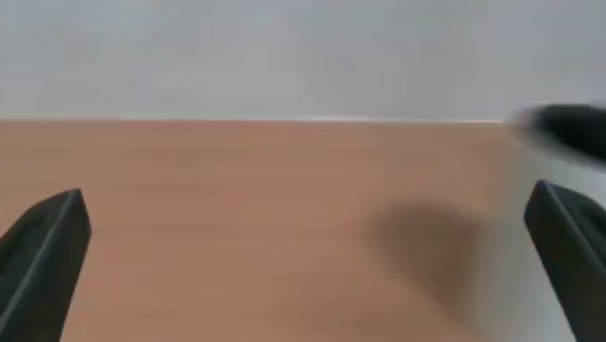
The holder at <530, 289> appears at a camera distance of 0.502 metres.
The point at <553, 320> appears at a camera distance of 0.500 metres.
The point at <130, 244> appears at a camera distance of 0.644 metres.
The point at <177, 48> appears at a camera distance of 0.926 metres.
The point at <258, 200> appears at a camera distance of 0.762 metres.
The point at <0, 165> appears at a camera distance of 0.789 metres.
